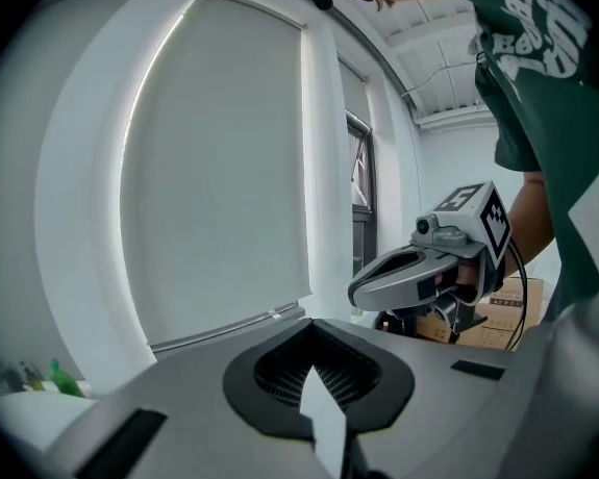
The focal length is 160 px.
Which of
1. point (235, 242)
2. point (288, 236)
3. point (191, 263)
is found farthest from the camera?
point (288, 236)

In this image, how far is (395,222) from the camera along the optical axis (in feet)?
3.87

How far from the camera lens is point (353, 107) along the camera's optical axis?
1035mm

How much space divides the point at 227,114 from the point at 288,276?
0.75 meters

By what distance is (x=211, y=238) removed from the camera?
53.6cm

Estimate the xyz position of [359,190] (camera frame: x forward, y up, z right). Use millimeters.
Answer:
(1374, 468, 560)

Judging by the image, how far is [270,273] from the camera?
660mm

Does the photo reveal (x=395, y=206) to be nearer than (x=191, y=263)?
No

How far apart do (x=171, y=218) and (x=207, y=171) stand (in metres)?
0.21

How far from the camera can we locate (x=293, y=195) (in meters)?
0.72

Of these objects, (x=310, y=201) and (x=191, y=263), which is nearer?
(x=191, y=263)

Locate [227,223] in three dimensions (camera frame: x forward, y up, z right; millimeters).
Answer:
(566, 62, -270)

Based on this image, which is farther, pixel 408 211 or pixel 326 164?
pixel 408 211

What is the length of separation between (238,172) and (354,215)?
0.94 m

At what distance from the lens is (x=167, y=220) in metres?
0.45

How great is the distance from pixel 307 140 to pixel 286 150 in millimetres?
138

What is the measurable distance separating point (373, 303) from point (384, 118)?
1.67m

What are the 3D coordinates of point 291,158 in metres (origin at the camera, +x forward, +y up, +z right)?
(0.701, 0.383, -0.042)

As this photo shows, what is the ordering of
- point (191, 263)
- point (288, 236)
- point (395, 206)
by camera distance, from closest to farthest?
point (191, 263), point (288, 236), point (395, 206)

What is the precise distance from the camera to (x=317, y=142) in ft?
2.26

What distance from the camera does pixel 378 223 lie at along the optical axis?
129.2 cm

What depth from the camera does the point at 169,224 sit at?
1.474 feet

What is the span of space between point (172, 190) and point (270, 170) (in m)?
0.39
